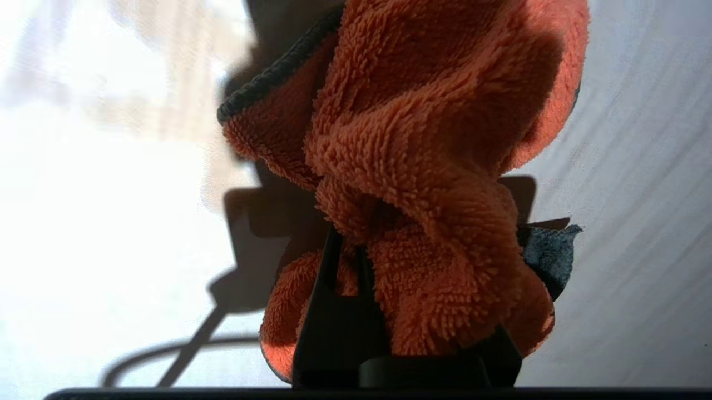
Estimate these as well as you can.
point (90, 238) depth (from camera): 0.122 m.
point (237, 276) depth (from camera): 0.141 m.
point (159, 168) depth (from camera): 0.112 m.
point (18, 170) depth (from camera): 0.108 m.
